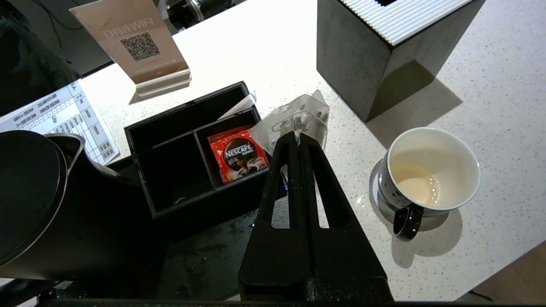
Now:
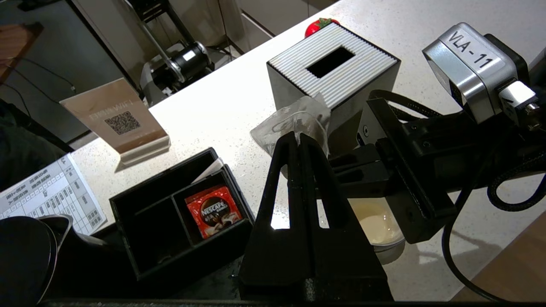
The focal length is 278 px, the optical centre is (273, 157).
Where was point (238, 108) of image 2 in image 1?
[270, 45]
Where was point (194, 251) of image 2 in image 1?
[212, 195]
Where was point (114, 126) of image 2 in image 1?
[130, 50]
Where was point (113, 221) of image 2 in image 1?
[127, 154]
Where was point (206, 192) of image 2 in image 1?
[232, 132]
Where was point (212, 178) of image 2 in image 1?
[240, 117]
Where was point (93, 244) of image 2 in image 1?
[107, 174]
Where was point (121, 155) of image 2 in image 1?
[137, 85]
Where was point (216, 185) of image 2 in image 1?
[245, 125]
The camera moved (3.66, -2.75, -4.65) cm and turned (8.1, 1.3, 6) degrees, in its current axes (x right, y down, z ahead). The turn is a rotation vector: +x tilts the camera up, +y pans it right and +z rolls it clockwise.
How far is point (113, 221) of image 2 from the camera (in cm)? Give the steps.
Same point in image 1: (127, 154)
Lens distortion: small
Corrected for the turn = (127, 154) rotated by (-8.1, -1.3, -6) degrees = (120, 210)
Parallax in y = 210 − 221 = -11 px
Pixels from centre = 210 − 157 = 53 px
Depth = (focal length × move down − pixels from centre × move ahead) / parallax = (278 × (-2.75) − 53 × (-4.65)) / (-11) = (-764.5 − (-246.45)) / (-11) = -518.05 / (-11) = 47.1 cm
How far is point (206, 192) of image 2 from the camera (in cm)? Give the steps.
Same point in image 1: (232, 132)
Lens distortion: small
Corrected for the turn = (232, 132) rotated by (-8.1, -1.3, -6) degrees = (225, 176)
Parallax in x = 225 − 206 = 19 px
Pixels from centre = 225 − 273 = -48 px
Depth = (focal length × move right − pixels from centre × move ahead) / parallax = (278 × 3.66 − (-48) × (-4.65)) / 19 = (1017.48 − 223.2) / 19 = 794.28 / 19 = 41.8 cm
